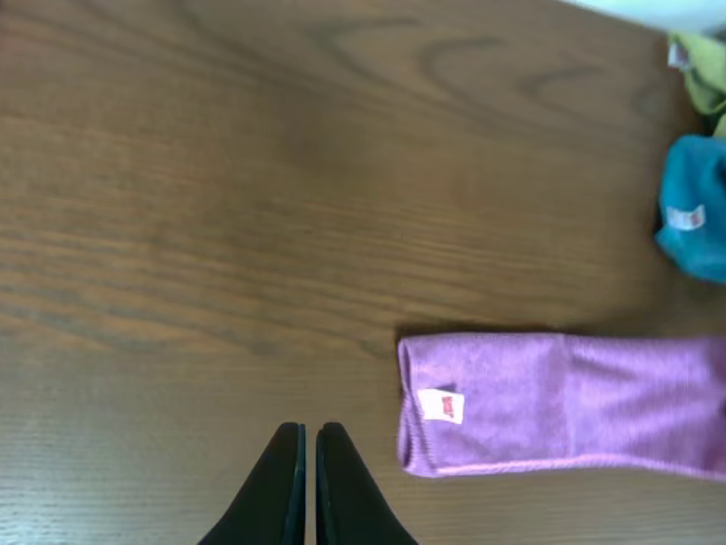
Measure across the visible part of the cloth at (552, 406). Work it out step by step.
Actual size ≈ 23.9 cm
Edges: (405, 400), (723, 415)
Size in the image = √((723 − 405)² + (415 − 400)²) = 318 px
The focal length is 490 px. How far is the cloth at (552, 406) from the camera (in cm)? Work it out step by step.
Distance from the camera = focal length × actual size / size in the image = 490 × 23.9 / 318 = 36.8 cm
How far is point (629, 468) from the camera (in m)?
0.406
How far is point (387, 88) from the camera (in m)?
0.395
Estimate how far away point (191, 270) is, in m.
0.324
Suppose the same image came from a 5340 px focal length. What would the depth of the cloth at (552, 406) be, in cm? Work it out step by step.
Distance from the camera = focal length × actual size / size in the image = 5340 × 23.9 / 318 = 401.3 cm
